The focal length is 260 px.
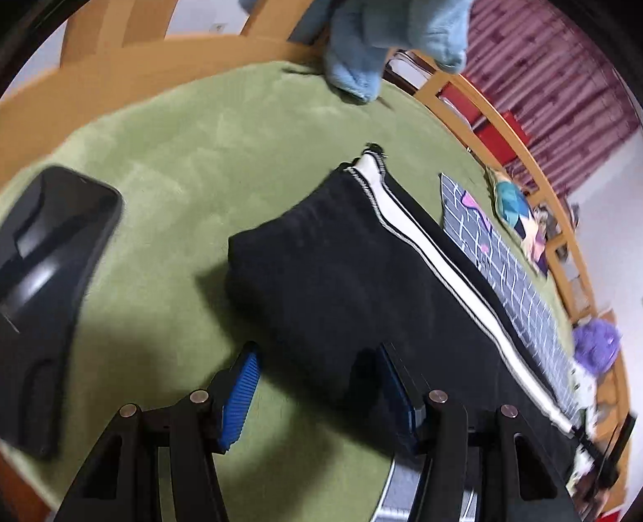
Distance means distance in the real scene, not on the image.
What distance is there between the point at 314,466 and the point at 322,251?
12.2cm

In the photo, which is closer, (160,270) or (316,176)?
(160,270)

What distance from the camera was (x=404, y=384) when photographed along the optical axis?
8.1cm

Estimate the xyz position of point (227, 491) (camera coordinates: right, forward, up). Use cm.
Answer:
(-4.2, 7.1, -10.0)

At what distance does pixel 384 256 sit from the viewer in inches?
7.45

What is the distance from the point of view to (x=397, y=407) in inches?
3.08

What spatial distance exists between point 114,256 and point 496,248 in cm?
61.0

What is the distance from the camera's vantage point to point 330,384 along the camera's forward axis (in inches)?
4.46

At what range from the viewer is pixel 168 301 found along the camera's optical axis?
10.5cm

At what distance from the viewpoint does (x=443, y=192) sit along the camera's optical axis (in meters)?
0.411

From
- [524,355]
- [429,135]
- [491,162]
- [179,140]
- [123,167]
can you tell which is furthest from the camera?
[491,162]

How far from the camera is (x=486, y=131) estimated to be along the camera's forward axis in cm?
156.6

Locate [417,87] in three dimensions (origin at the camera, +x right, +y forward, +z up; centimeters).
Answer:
(64.7, 135.6, 120.2)

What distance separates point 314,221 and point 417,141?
1.629 feet

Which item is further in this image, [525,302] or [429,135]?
[429,135]

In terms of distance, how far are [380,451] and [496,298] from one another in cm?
24.5

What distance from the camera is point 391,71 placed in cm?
132.7

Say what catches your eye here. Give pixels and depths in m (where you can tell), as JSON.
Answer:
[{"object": "green blanket", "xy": [198, 140], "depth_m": 0.167}, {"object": "black phone stand", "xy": [41, 259]}]
